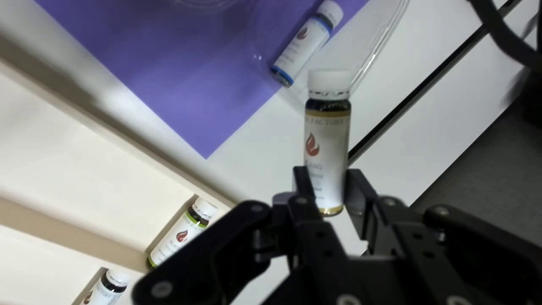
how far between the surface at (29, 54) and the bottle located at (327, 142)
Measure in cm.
The distance is about 19.6 cm.
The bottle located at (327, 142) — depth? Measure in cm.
About 15.6 cm from the camera.
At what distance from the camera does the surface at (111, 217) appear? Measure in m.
That's 0.262 m.
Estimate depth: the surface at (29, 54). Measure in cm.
It's 19.8 cm away.
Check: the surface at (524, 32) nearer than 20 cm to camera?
no
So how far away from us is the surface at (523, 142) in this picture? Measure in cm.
The depth is 47.1 cm.
